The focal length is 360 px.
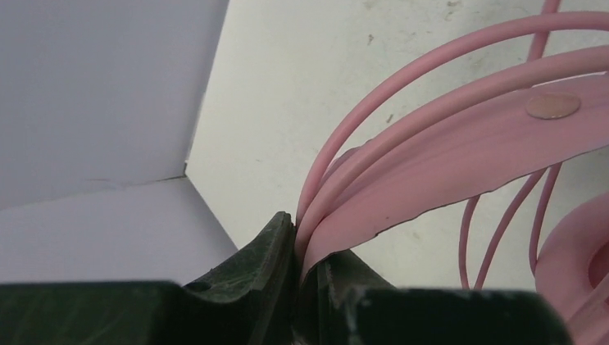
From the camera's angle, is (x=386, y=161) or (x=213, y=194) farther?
(x=213, y=194)

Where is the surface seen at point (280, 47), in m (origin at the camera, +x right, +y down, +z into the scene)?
(-0.033, -0.176, 0.506)

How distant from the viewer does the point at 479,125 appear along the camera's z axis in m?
0.086

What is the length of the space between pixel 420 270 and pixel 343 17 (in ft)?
1.013

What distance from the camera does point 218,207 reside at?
70.4 cm

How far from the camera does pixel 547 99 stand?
0.272 feet

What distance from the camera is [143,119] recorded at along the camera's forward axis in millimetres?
648

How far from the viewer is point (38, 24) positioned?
45.9 centimetres

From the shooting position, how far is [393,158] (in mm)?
93

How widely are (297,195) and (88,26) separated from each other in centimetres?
36.9

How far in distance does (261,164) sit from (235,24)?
226mm

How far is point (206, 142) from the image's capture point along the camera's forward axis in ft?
2.282

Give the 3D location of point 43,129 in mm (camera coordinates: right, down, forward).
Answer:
(-397, -66, 551)

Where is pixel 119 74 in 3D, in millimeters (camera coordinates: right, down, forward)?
(-289, -152, 566)

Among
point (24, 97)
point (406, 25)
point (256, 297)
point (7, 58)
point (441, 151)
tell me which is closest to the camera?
point (256, 297)

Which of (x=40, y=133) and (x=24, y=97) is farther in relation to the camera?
(x=40, y=133)

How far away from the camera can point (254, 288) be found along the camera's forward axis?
7.1 cm

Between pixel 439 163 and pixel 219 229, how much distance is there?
678mm

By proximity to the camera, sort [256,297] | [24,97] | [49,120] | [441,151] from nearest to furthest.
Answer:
[256,297], [441,151], [24,97], [49,120]

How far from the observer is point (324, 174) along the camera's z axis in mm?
114

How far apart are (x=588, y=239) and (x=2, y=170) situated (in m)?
0.720

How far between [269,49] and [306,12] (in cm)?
8.8

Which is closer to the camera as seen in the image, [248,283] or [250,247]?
[248,283]
